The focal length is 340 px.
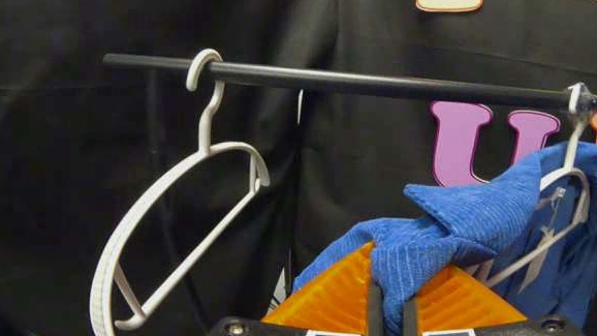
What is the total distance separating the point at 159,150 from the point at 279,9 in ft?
1.89

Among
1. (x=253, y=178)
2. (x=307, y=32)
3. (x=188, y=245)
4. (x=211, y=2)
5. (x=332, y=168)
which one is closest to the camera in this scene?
(x=253, y=178)

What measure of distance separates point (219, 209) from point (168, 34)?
0.40m

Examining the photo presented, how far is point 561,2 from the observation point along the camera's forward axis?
0.47 m

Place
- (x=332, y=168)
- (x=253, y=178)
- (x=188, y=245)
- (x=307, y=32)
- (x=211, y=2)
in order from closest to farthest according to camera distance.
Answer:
1. (x=253, y=178)
2. (x=211, y=2)
3. (x=188, y=245)
4. (x=307, y=32)
5. (x=332, y=168)

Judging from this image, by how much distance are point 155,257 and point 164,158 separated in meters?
0.41

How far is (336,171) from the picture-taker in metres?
0.89

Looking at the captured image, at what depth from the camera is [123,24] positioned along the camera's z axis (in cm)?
43.1

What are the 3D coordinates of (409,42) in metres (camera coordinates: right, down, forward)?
(0.262, -0.341, 0.708)

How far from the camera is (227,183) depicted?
2.306ft

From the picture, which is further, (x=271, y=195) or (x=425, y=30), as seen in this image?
(x=271, y=195)

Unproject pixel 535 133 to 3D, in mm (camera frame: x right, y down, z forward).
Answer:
(509, -62, 580)

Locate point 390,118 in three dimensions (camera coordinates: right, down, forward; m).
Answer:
(0.223, -0.135, 0.767)

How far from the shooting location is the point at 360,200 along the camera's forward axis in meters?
0.87

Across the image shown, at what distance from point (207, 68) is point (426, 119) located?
1.991ft

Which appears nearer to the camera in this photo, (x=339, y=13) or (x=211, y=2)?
(x=211, y=2)

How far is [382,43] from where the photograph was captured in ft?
2.45

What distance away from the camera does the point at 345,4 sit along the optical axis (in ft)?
2.54

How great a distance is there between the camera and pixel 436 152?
0.73 metres

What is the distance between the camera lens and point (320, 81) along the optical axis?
0.23 metres

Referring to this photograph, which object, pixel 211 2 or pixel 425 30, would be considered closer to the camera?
pixel 211 2

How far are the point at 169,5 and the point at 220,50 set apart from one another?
15.3 cm

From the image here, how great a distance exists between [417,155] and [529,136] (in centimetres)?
27.1
